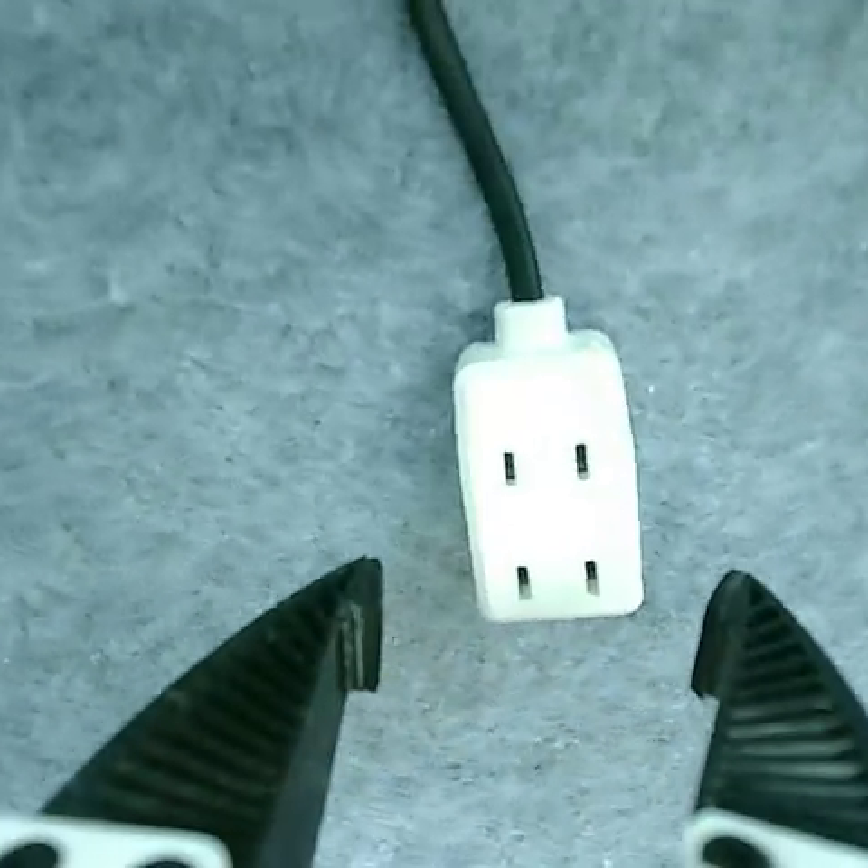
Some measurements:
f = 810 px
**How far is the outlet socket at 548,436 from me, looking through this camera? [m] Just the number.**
0.138

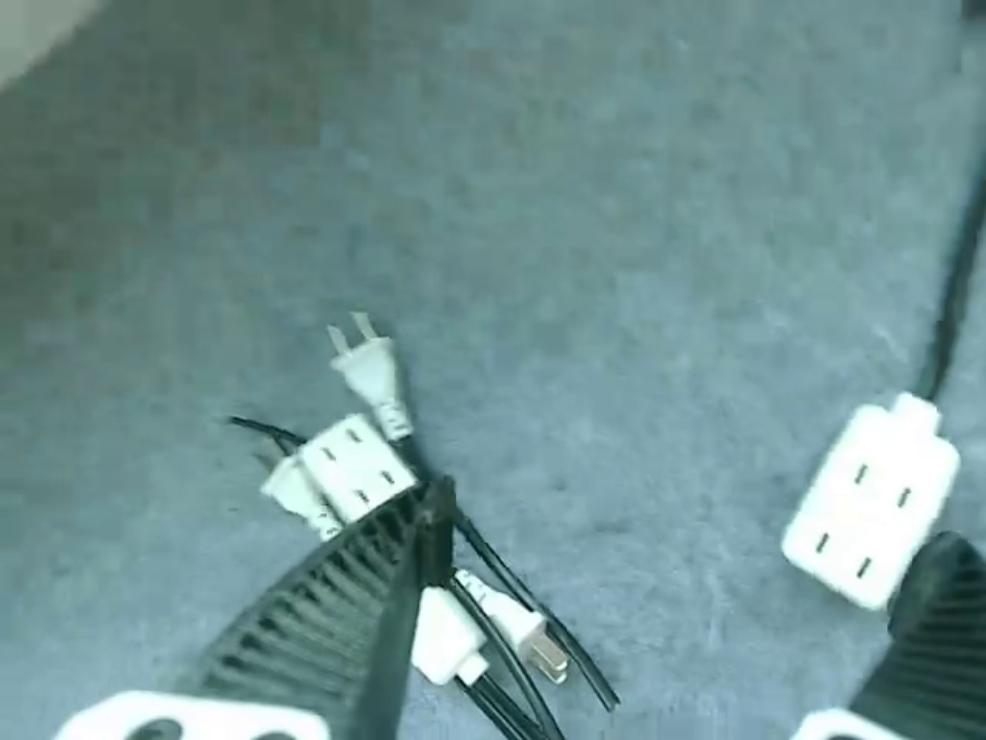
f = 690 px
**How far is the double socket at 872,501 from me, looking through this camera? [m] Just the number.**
0.217

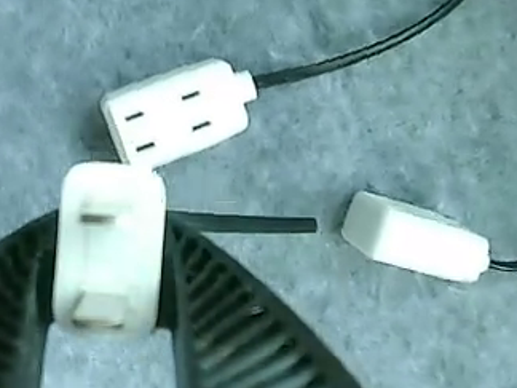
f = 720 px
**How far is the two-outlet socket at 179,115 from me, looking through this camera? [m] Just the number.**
0.255

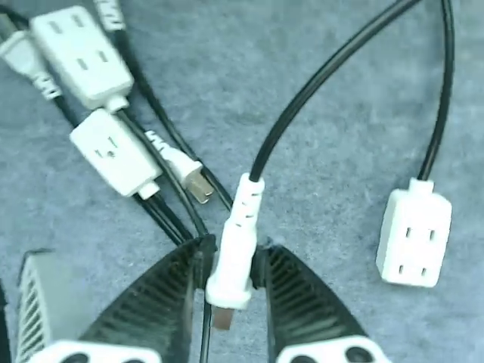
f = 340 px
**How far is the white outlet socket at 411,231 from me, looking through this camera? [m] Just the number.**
0.178

